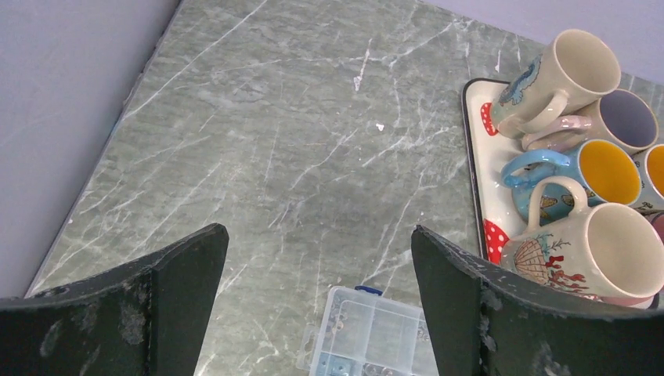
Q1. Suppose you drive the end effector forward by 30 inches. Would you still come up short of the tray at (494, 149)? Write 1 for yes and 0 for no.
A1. 0

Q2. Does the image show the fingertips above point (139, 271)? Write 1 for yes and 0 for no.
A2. 1

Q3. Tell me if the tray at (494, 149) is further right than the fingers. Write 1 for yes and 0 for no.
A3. 1

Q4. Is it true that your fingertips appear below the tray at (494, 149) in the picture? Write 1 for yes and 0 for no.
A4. 1

